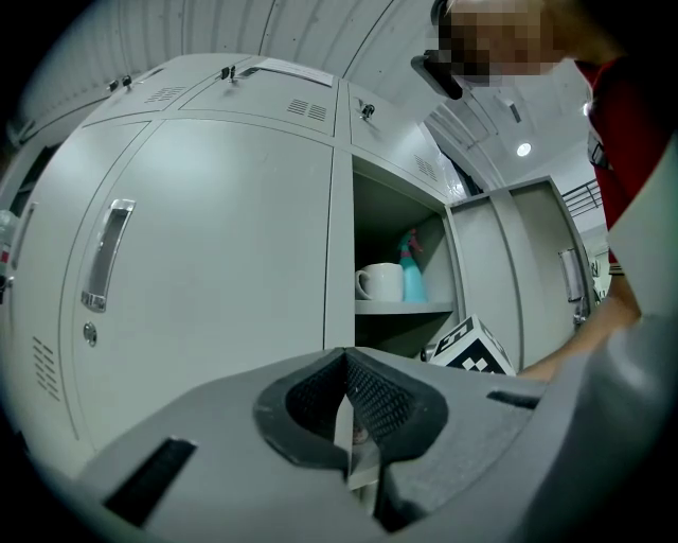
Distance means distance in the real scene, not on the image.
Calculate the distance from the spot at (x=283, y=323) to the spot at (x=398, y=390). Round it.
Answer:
10 centimetres
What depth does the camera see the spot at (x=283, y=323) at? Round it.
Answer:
Around 12 centimetres.
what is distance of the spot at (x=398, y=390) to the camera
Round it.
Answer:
About 6 centimetres.
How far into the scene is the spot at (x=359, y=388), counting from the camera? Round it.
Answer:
I'd estimate 8 centimetres.
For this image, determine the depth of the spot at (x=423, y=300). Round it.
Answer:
36 centimetres, roughly.
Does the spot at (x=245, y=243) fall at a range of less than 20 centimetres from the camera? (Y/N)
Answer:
Y.
